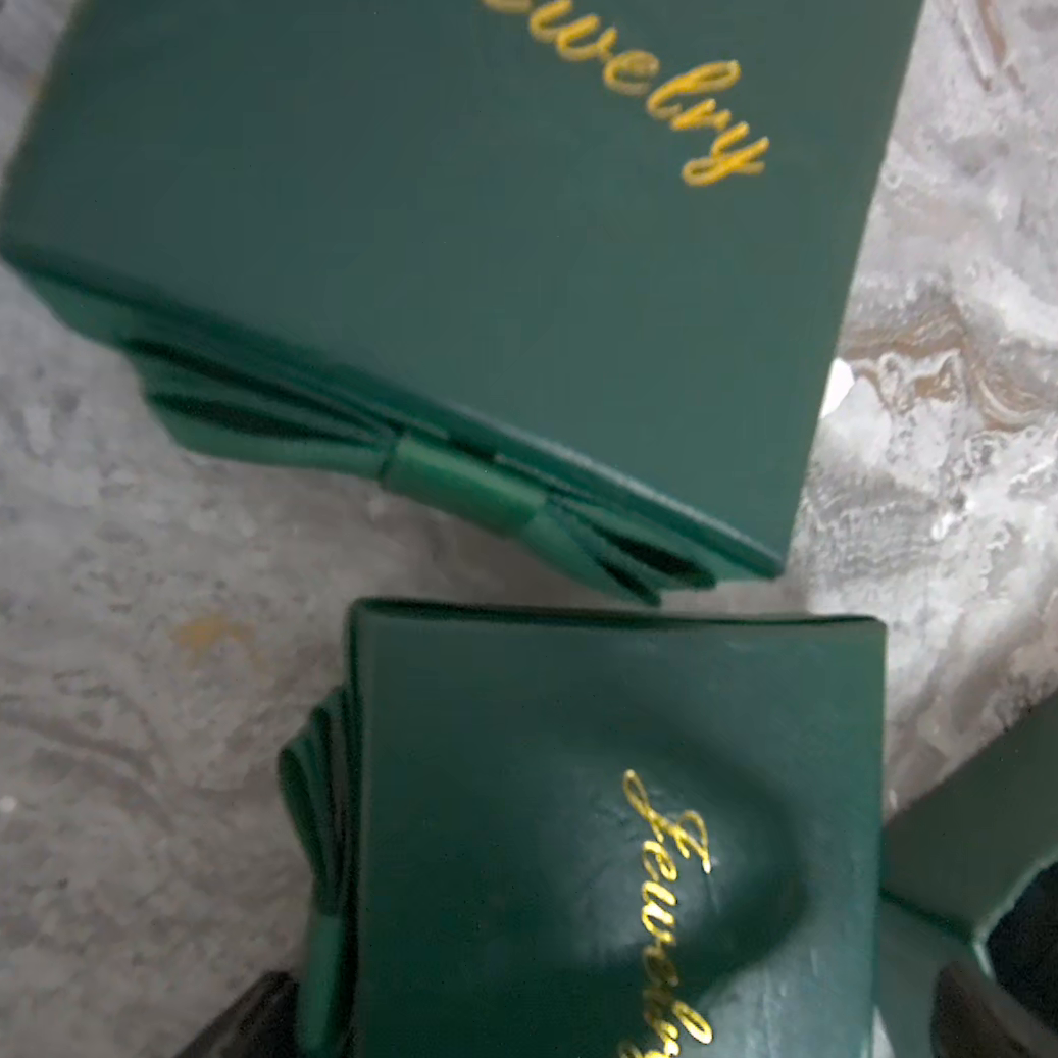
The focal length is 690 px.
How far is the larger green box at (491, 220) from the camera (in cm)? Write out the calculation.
Actual size ≈ 8.2 cm
Edges: (36, 109), (844, 306)
Size in pixels = √((844 − 36)² + (306 − 109)²) = 832 px
Depth = focal length × actual size / size in pixels = 690 × 8.2 / 832 = 6.8 cm
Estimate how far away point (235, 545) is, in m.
0.093
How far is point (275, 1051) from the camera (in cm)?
8.5
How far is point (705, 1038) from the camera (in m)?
0.092
